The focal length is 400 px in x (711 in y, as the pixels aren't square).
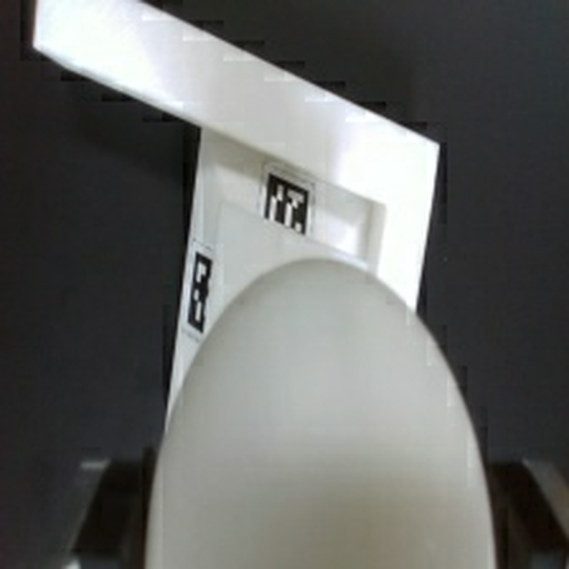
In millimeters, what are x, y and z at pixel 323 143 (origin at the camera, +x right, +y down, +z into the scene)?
(15, -33, 171)

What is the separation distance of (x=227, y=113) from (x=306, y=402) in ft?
0.379

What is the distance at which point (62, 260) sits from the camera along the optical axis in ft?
0.640

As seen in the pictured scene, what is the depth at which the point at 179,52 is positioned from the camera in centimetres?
16.3

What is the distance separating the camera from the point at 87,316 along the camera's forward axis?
0.198m

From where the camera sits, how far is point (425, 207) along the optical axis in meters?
0.179

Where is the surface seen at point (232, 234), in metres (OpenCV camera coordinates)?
(-0.019, -0.009, 0.139)

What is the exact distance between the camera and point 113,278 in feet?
0.649

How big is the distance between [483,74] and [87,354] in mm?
215

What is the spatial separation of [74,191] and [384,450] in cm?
17.8

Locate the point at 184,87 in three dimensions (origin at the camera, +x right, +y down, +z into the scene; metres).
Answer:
(-0.043, -0.044, 0.164)

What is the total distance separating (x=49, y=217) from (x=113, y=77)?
6.1cm

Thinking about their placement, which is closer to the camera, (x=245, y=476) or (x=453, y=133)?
(x=245, y=476)

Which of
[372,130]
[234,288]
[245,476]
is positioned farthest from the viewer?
[372,130]

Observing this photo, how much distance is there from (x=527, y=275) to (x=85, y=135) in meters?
0.230

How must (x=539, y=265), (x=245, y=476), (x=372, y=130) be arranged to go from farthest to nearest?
1. (x=539, y=265)
2. (x=372, y=130)
3. (x=245, y=476)

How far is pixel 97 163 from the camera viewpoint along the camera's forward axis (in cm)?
19.3

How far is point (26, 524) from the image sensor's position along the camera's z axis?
20.2 cm

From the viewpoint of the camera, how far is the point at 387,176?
176 mm

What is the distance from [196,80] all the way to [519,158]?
0.166 m

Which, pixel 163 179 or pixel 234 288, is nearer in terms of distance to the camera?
pixel 234 288

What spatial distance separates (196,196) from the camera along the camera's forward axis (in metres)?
0.187
